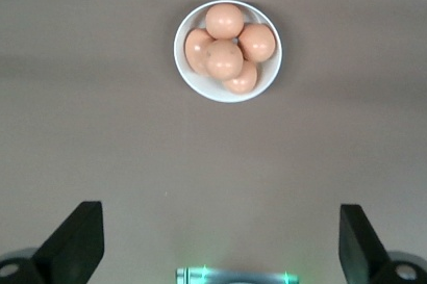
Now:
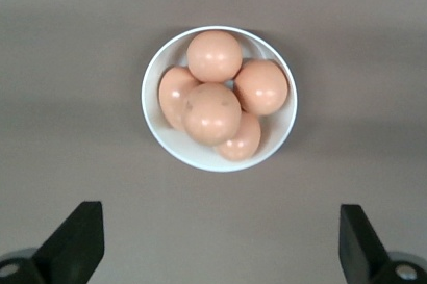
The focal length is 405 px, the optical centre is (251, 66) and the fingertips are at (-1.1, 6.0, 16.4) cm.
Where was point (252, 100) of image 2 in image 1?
[250, 51]
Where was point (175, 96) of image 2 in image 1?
[196, 49]
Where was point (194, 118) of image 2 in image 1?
[211, 62]
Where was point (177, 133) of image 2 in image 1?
[197, 75]
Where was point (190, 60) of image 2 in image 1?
[207, 24]
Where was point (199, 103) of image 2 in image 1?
[215, 52]
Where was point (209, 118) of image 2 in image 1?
[222, 61]
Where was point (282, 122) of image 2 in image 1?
[271, 66]
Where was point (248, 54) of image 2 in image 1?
[248, 20]
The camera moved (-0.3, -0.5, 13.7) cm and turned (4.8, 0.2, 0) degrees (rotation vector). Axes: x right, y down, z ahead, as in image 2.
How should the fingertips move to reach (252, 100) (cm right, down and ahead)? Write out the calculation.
In image 1: (250, 51)
Lens distortion: small
Without the rotation = (250, 51) rotated by (-4.8, -0.2, 0) degrees = (249, 85)
Shift in y = 85 - 100 = -15 px
Pixels from centre = 85 - 66 = 19 px
Depth = (focal length * move down - pixels from centre * move ahead) / shift = (405 * (-0.5) - 19 * 13.7) / (-15) = (-202.5 - 260.3) / (-15) = -462.8 / (-15) = 30.9 cm
Right of the camera = (x - centre x) * depth / focal length = (252 - 251) * 30.9 / 405 = 0.1 cm
Down from the camera = (y - centre y) * depth / focal length = (100 - 66) * 30.9 / 405 = 2.6 cm
From the fingertips = (right, down, depth) - fingertips = (0.1, 2.6, 30.9) - (-1.1, 6.0, 16.4) = (1.2, -3.4, 14.5) cm
Between the fingers? no
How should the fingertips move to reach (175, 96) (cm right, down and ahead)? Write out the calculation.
In image 1: (196, 49)
Lens distortion: small
Without the rotation = (196, 49) rotated by (-4.8, -0.2, 0) degrees = (195, 83)
Shift in x = 195 - 175 = 20 px
Pixels from centre = 195 - 251 = -56 px
Depth = (focal length * move right - pixels from centre * move ahead) / shift = (405 * (-0.3) - (-56) * 13.7) / 20 = (-121.5 - (-767.2)) / 20 = 645.7 / 20 = 32.3 cm
Right of the camera = (x - centre x) * depth / focal length = (175 - 251) * 32.3 / 405 = -6.1 cm
Down from the camera = (y - centre y) * depth / focal length = (96 - 66) * 32.3 / 405 = 2.4 cm
From the fingertips = (right, down, depth) - fingertips = (-6.1, 2.4, 32.3) - (-1.1, 6.0, 16.4) = (-5.0, -3.6, 15.9) cm
Between the fingers? no
